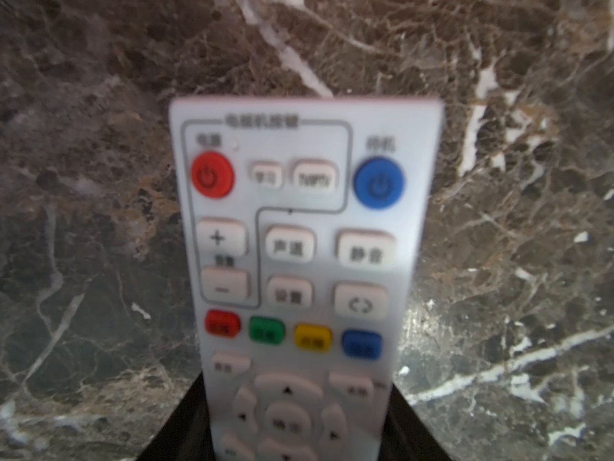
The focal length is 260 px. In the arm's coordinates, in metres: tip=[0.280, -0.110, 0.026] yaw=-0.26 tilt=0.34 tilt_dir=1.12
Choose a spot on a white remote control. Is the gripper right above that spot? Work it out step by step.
White remote control: at (301, 246)
Spot straight below the gripper: (288, 371)
Offset right in the picture ≈ 0.000 m
Offset up in the picture ≈ 0.052 m
Picture right, in the arm's axes = (cos(yaw), sin(yaw)) = (cos(-0.26), sin(-0.26)) = (0.966, -0.257)
Picture up, in the arm's axes = (-sin(yaw), cos(yaw)) = (0.257, 0.966)
Move = offset right × picture right + offset up × picture up = 0.000 × (0.966, -0.257) + 0.052 × (0.257, 0.966) = (0.013, 0.050) m
New position = tip + move = (0.280, -0.110) + (0.013, 0.050) = (0.293, -0.060) m
Distance to move = √(0.013² + 0.050²) = 0.052 m
Lined up (within 0.02 m)? 0.052 ≥ 0.02, so no
